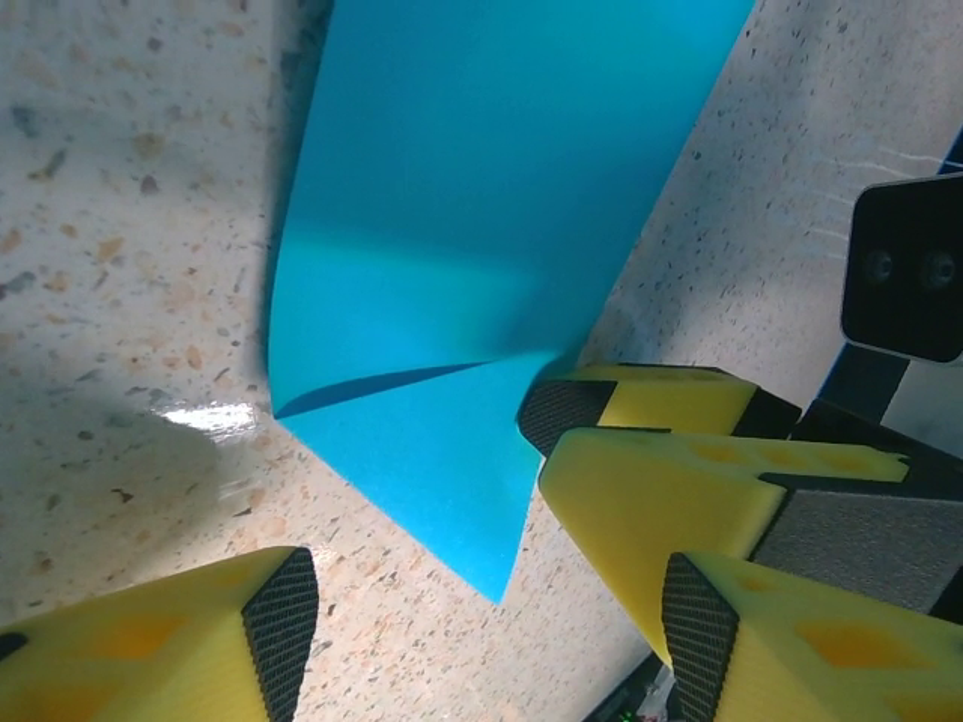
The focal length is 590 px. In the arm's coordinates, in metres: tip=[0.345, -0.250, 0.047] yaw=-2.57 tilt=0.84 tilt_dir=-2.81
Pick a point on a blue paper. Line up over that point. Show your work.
Blue paper: pixel (492, 142)
Going straight down, the gripper lands at: (351, 460)
Offset right in the picture ~ 0.039 m
Offset up in the picture ~ 0.053 m
Picture right, in the arm's axes = (cos(yaw), sin(yaw)) = (cos(-2.57), sin(-2.57)) = (-0.841, -0.541)
Picture up, in the arm's axes = (-sin(yaw), cos(yaw)) = (0.541, -0.841)
Move = offset right * picture right + offset up * picture up = 0.039 * (-0.841, -0.541) + 0.053 * (0.541, -0.841) = (-0.004, -0.066) m
Target = tip + move = (0.345, -0.250) + (-0.004, -0.066) = (0.341, -0.316) m
Distance to move = sqrt((-0.004)**2 + (-0.066)**2) = 0.066 m
Lined up before the move (within 0.02 m)? 0.066 >= 0.02, so no
